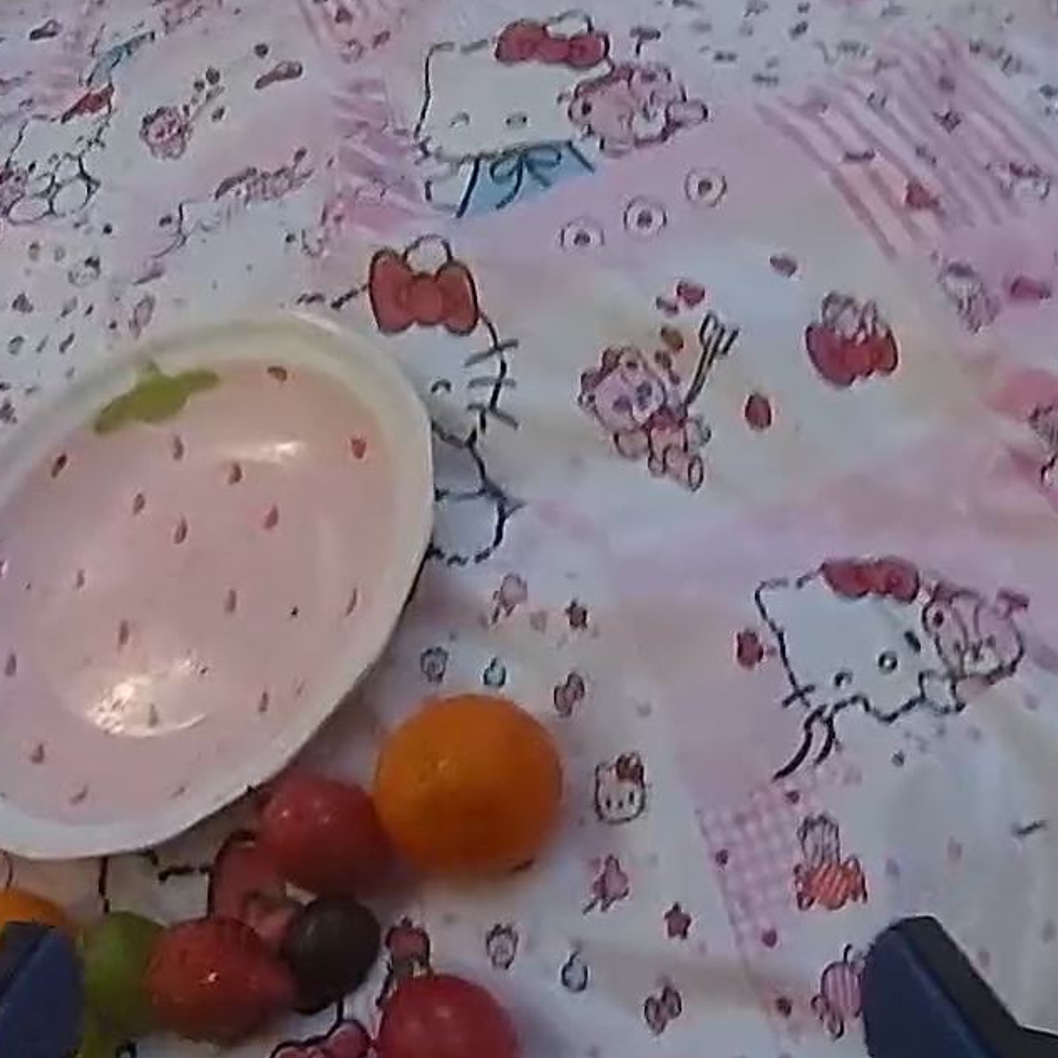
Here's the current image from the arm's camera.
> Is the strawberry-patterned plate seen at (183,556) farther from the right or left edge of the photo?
Right
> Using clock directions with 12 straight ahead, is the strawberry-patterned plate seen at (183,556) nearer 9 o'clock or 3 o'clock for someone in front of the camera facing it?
3 o'clock
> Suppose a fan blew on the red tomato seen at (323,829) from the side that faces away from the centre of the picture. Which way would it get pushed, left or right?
Right
